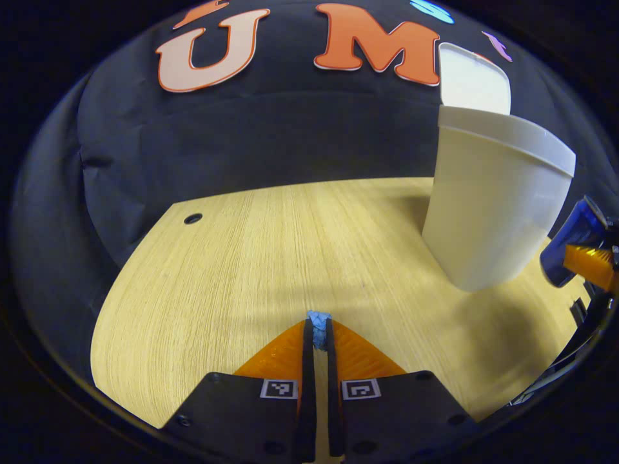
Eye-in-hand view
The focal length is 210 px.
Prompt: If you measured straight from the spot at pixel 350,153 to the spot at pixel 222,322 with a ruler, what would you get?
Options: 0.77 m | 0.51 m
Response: 0.51 m

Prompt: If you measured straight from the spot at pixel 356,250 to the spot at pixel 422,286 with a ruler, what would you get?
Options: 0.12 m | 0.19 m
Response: 0.12 m

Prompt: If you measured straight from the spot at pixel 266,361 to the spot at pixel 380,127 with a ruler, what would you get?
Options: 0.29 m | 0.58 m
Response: 0.58 m

